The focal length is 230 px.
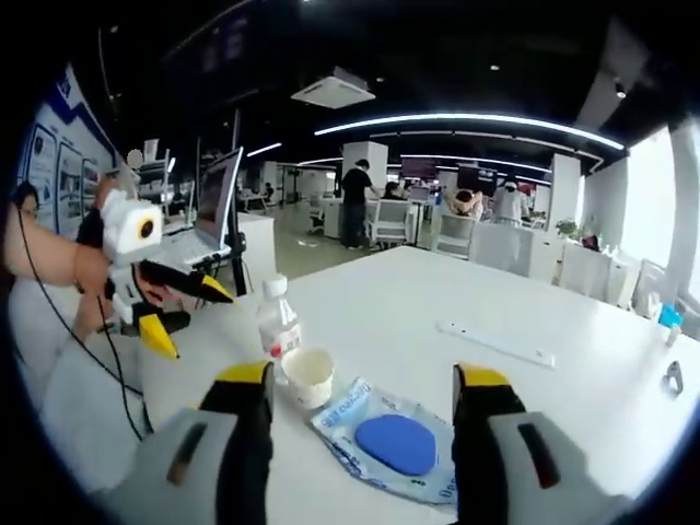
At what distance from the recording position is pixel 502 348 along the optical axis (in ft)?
1.314

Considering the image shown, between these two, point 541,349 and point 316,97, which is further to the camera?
point 316,97

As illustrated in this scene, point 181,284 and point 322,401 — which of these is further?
point 322,401

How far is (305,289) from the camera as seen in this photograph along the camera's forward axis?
0.651 meters

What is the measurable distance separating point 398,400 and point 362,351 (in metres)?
0.140

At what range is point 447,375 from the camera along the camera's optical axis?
13.55 inches

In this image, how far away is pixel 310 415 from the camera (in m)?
0.265

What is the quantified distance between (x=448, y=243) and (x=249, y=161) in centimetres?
518.0

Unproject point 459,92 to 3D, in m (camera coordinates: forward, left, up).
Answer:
(2.511, -1.527, 2.645)

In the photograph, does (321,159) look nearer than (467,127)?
No

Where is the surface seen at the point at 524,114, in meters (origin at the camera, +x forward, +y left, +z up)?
(2.393, -2.692, 2.476)

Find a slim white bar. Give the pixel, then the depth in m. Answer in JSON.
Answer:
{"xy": [497, 342], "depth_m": 0.421}

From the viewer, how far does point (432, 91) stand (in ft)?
8.801

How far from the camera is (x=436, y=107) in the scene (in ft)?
10.791

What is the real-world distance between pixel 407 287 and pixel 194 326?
60.3cm

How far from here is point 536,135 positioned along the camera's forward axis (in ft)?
10.322

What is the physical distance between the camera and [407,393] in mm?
312

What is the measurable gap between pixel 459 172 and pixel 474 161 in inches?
99.45
